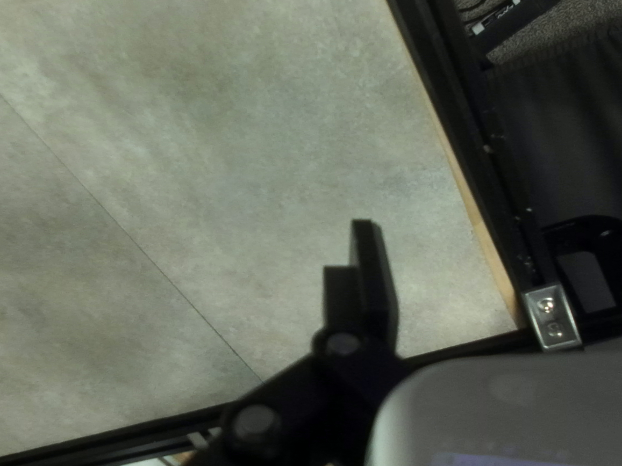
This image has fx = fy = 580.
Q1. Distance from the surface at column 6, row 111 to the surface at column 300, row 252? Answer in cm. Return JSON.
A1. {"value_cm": 15.1}

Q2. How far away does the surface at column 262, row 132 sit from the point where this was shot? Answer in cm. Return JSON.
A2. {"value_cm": 25.1}

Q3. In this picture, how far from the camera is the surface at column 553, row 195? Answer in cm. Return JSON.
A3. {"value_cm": 76.3}

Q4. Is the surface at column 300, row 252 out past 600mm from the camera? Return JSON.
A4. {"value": false}

